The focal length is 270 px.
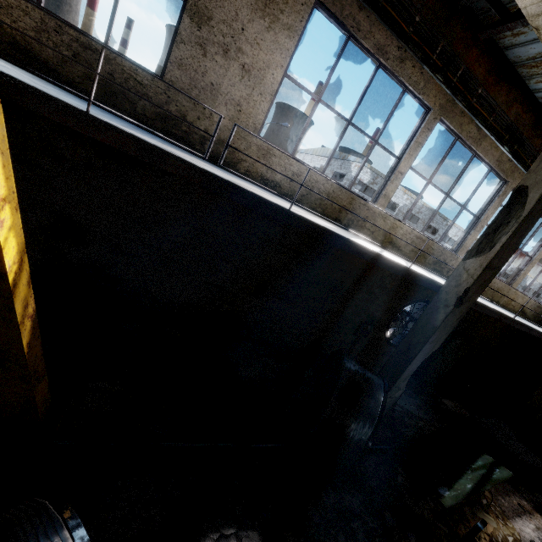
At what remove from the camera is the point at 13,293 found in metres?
2.14

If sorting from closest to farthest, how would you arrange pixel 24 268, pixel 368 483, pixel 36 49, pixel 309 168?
1. pixel 24 268
2. pixel 309 168
3. pixel 36 49
4. pixel 368 483

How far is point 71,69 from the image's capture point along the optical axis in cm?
454

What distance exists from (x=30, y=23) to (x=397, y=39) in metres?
6.70

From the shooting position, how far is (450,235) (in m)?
40.4

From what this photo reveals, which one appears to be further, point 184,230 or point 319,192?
point 319,192

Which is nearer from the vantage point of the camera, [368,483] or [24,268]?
[24,268]

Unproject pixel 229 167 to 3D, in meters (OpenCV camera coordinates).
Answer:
(-0.90, -2.27, 5.93)

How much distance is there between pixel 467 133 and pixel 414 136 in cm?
165

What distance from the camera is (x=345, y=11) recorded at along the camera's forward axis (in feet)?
17.4

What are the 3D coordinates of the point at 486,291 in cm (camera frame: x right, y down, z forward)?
(852, 82, 1072)

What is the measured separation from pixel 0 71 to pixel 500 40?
949 cm

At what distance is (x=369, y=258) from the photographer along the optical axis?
16.8ft

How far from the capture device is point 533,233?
10.2m

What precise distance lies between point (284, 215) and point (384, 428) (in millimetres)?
6600

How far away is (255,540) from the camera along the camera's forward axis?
3432 mm

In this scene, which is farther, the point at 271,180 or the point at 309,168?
the point at 271,180

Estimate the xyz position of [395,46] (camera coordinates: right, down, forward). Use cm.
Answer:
(269, -485, 584)

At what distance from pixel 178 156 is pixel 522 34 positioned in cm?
813

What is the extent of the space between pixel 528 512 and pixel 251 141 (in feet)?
37.7

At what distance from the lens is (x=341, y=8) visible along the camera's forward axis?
17.3 feet

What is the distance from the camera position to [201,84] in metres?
5.14

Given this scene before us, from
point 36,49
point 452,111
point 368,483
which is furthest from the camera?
point 452,111
